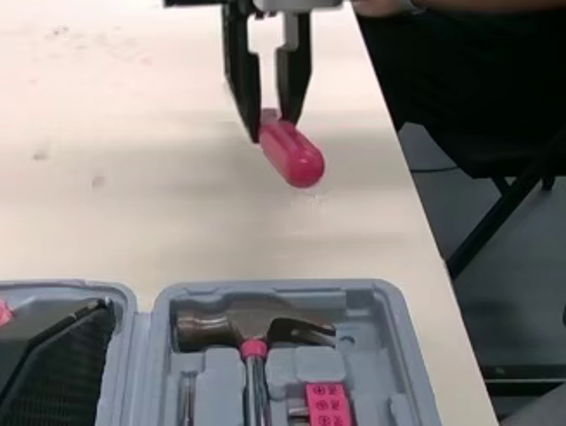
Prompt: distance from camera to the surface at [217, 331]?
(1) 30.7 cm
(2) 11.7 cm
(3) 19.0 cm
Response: (1) 30.7 cm

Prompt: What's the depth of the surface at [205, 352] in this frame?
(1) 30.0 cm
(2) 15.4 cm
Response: (1) 30.0 cm

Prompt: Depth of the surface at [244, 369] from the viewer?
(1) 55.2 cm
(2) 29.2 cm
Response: (2) 29.2 cm

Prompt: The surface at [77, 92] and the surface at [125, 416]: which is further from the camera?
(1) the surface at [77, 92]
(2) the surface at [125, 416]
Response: (1) the surface at [77, 92]

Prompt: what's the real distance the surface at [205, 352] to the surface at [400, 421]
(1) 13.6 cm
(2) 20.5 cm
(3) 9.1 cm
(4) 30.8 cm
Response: (3) 9.1 cm

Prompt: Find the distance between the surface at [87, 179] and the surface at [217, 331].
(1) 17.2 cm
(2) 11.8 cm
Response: (1) 17.2 cm

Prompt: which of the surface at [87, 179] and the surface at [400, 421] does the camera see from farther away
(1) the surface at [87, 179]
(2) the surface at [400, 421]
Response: (1) the surface at [87, 179]

